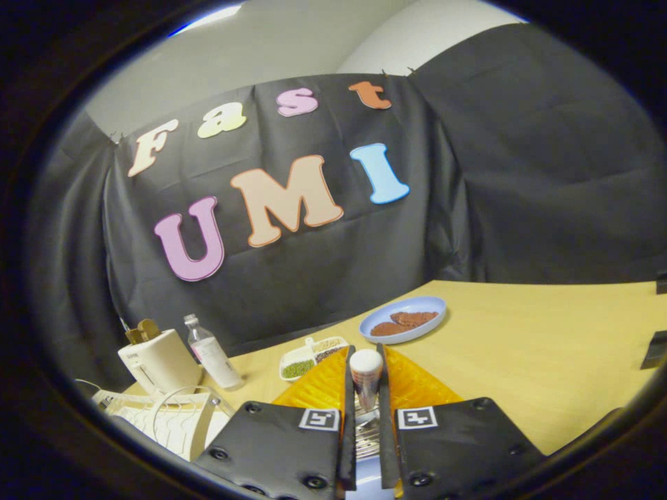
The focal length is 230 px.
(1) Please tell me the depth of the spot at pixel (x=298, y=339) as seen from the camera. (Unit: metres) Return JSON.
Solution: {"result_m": 0.619}
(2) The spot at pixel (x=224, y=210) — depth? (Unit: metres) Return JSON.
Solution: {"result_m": 0.779}
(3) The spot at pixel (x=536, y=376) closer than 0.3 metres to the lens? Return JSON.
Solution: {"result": true}
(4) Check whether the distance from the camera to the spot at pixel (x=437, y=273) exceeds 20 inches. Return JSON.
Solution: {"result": true}
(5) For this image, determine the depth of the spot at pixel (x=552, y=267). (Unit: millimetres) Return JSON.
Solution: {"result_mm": 563}
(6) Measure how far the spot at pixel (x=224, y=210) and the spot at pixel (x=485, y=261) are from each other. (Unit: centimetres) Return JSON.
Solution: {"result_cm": 111.6}
